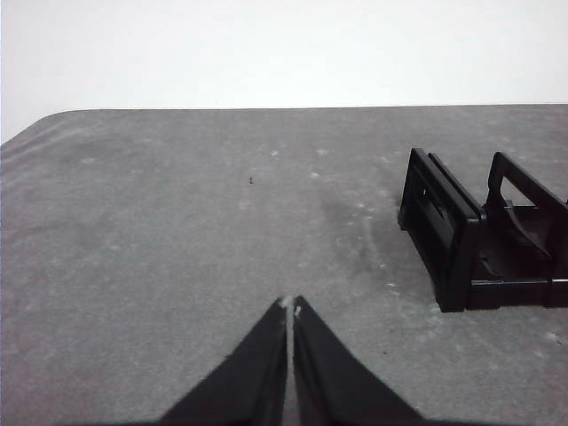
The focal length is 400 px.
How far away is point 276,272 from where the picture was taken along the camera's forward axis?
0.332 meters

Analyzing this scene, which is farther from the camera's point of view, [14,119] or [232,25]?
[14,119]

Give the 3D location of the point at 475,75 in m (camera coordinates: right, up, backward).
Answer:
(0.328, 0.245, -0.720)

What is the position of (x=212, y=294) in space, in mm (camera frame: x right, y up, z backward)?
(-60, -62, -310)

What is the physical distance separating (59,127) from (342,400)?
2.285 ft

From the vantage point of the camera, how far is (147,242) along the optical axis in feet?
1.204

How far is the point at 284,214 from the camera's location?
1.350 feet

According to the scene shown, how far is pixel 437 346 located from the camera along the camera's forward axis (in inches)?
10.59

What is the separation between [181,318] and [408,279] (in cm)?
17.9

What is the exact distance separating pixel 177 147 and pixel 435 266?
38.7cm

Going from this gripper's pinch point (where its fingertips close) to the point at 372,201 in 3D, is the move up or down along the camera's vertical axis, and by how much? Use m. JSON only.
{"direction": "up", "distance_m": 0.043}

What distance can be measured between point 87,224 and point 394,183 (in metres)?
0.332

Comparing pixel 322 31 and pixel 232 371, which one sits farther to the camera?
pixel 322 31

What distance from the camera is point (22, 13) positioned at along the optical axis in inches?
24.92

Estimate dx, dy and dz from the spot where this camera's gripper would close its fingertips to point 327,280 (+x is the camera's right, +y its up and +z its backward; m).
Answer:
(0.028, -0.024, -0.202)

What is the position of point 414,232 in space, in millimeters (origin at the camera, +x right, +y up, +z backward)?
(114, -17, -371)

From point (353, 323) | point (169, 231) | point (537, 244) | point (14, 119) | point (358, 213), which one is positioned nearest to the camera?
point (353, 323)

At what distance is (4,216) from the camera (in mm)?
405

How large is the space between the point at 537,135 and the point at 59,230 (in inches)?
25.35

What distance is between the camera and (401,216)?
39.2cm

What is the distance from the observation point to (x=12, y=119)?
0.715 metres

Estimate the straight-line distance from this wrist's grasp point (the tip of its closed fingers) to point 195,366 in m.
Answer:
0.159

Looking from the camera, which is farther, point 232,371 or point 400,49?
point 400,49

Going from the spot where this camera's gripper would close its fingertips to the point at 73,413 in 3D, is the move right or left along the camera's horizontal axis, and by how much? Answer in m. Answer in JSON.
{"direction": "left", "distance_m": 0.123}

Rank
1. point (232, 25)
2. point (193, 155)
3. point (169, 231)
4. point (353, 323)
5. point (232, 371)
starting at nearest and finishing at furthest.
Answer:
1. point (232, 371)
2. point (353, 323)
3. point (169, 231)
4. point (193, 155)
5. point (232, 25)

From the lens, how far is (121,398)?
23.6cm

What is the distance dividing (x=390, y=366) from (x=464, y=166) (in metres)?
0.340
